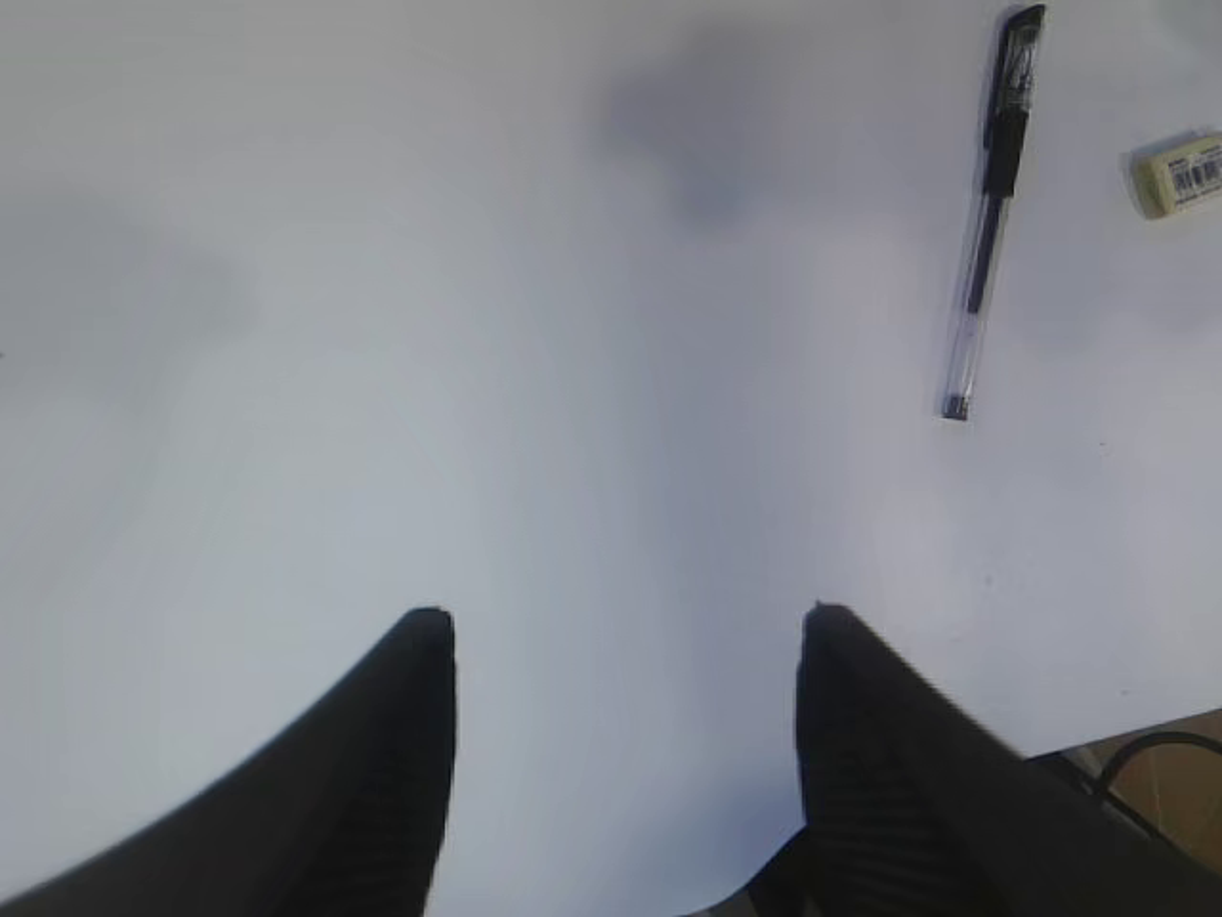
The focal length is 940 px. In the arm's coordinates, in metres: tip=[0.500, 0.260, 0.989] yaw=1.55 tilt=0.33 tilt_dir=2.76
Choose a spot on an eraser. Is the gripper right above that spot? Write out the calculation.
Eraser: at (1177, 180)
Going straight down, the gripper lands at: (545, 478)
Offset right in the image ≈ 0.230 m
Offset up in the image ≈ 0.111 m
Image right, in the arm's axes = (cos(yaw), sin(yaw)) = (cos(1.55), sin(1.55)) = (0.021, 1.000)
Image up, in the arm's axes = (-sin(yaw), cos(yaw)) = (-1.000, 0.021)
Move = offset right × image right + offset up × image up = 0.230 × (0.021, 1.000) + 0.111 × (-1.000, 0.021) = (-0.106, 0.232) m
Target = tip + move = (0.500, 0.260) + (-0.106, 0.232) = (0.394, 0.492) m
Length of the move = √((-0.106)² + 0.232²) = 0.255 m
Lined up (within 0.02 m)? 0.255 ≥ 0.02, so no
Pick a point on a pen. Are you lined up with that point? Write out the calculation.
Pen: at (1003, 170)
Going straight down, the gripper lands at: (545, 478)
Offset right in the image ≈ 0.165 m
Offset up in the image ≈ 0.112 m
Image right, in the arm's axes = (cos(yaw), sin(yaw)) = (cos(1.55), sin(1.55)) = (0.021, 1.000)
Image up, in the arm's axes = (-sin(yaw), cos(yaw)) = (-1.000, 0.021)
Move = offset right × image right + offset up × image up = 0.165 × (0.021, 1.000) + 0.112 × (-1.000, 0.021) = (-0.109, 0.167) m
Target = tip + move = (0.500, 0.260) + (-0.109, 0.167) = (0.391, 0.427) m
Length of the move = √((-0.109)² + 0.167²) = 0.199 m
Lined up (within 0.02 m)? 0.199 ≥ 0.02, so no
